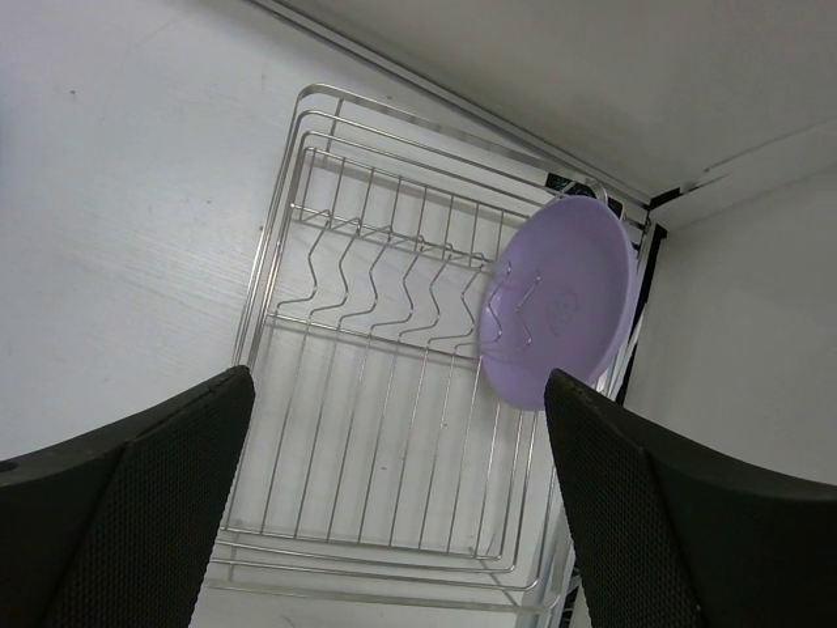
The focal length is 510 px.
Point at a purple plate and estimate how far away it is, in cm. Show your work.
Location: (559, 304)
Endpoints: (530, 408), (589, 198)
Span in the image = sqrt((589 - 530)^2 + (408 - 198)^2) = 218 px
Physical span: about 19.2 cm
Depth = focal length * physical span / span in the image = 510 * 19.2 / 218 = 44.9 cm
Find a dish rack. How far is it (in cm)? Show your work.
Location: (390, 484)
Endpoints: (386, 602), (445, 126)
Span in the image = sqrt((445 - 386)^2 + (602 - 126)^2) = 480 px
Physical span: about 50.5 cm
Depth = focal length * physical span / span in the image = 510 * 50.5 / 480 = 53.7 cm
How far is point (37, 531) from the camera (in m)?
0.066
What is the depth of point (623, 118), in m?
0.547
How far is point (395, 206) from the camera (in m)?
0.545
